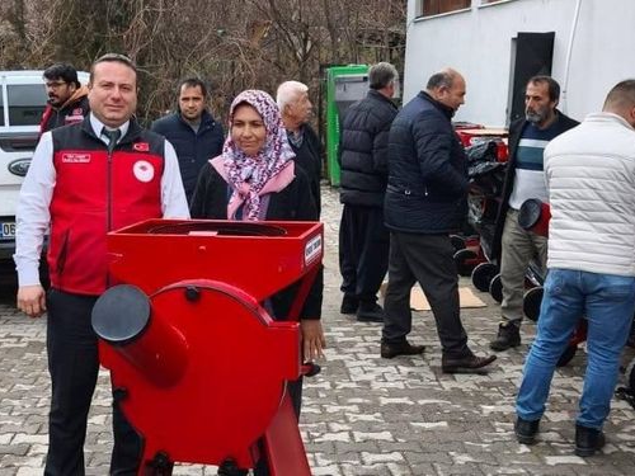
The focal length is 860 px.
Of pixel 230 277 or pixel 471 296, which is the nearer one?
pixel 230 277

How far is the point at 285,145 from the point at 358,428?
1.86 meters

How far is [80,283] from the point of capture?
316 centimetres

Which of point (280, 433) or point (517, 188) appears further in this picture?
point (517, 188)

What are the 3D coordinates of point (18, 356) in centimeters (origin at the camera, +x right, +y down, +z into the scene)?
(-204, 81, 580)

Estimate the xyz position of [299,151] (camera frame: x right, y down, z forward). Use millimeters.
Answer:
(-126, -589, 5835)

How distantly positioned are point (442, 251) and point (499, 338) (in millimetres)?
1070

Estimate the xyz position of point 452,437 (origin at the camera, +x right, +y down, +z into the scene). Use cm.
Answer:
(71, 104, 449)

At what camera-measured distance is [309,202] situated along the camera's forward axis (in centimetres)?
340

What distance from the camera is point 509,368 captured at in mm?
5682

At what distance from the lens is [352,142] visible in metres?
6.68

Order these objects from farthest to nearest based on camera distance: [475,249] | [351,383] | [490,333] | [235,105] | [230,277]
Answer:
[475,249], [490,333], [351,383], [235,105], [230,277]

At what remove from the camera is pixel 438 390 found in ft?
17.1

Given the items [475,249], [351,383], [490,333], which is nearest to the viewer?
[351,383]

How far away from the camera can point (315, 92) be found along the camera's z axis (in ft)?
51.4

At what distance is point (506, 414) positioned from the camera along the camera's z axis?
485 centimetres

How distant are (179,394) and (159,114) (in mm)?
11720

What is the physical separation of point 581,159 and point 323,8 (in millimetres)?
13243

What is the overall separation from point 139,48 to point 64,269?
10892 mm

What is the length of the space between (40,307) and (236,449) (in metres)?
1.12

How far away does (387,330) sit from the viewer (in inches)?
231

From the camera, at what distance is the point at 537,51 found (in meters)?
8.98

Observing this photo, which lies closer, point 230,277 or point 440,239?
point 230,277
